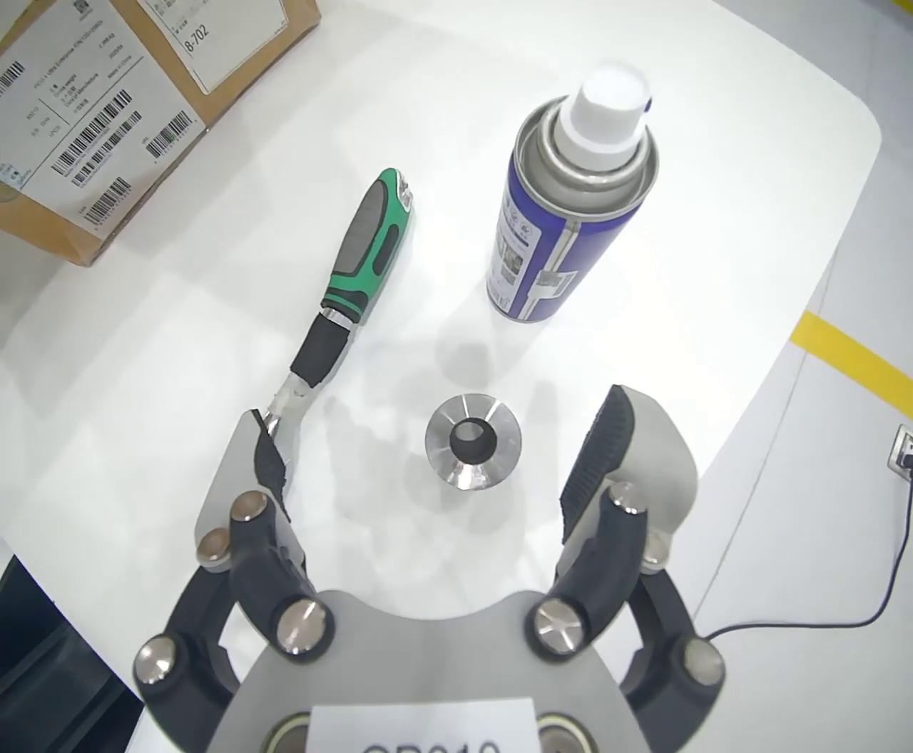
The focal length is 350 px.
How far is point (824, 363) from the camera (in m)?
0.722
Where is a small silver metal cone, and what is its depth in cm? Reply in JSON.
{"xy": [473, 449], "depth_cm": 13.3}
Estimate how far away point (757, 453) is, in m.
0.691
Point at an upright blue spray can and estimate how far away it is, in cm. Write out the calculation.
Location: (563, 219)
Opposite edges: (513, 147), (620, 232)
Apparent span = √((620 - 513)² + (232 - 147)²) = 137 px
Real span ≈ 4.2 cm
Distance from the camera = focal length · real span / apparent span = 350 · 4.2 / 137 = 10.7 cm
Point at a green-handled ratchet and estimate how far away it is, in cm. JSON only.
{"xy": [356, 272], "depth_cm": 16.9}
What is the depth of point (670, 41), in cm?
20.4
